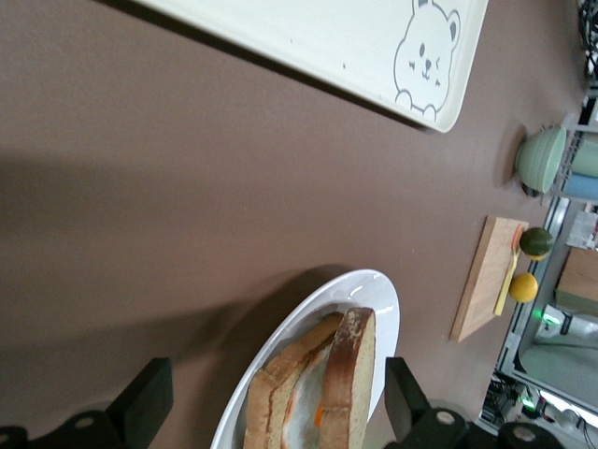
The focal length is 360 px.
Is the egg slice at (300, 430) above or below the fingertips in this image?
The egg slice at (300, 430) appears below the fingertips in the image.
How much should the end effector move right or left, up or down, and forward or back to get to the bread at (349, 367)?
Seen from the gripper's frame, the fingertips reach the bread at (349, 367) by moving 0.040 m right, 0.029 m down and 0.057 m forward.
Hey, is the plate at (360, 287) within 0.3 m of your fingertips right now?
Yes
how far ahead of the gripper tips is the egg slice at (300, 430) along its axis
The egg slice at (300, 430) lies ahead of the gripper tips, along the gripper axis, by 0.079 m.
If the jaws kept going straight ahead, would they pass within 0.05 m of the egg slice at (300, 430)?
No
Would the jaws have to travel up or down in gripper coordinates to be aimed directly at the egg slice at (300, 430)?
To aim directly at the egg slice at (300, 430), the end effector must shift, in its own frame, down.
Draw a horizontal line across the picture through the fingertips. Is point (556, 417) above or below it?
Point (556, 417) appears below the fingertips in the picture.
